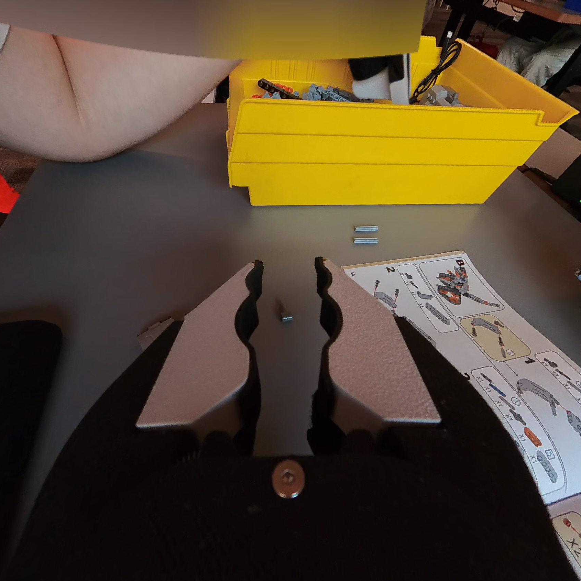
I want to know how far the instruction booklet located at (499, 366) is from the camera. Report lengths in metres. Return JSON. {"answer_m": 0.185}
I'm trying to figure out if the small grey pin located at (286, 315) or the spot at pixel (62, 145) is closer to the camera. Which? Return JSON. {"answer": "small grey pin located at (286, 315)"}
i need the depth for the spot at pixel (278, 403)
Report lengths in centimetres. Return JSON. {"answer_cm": 17.3}
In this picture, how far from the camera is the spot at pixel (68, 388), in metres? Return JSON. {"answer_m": 0.168}
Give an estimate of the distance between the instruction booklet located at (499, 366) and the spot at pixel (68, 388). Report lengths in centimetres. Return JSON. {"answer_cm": 27.3}
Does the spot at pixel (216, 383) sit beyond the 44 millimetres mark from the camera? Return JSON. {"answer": true}
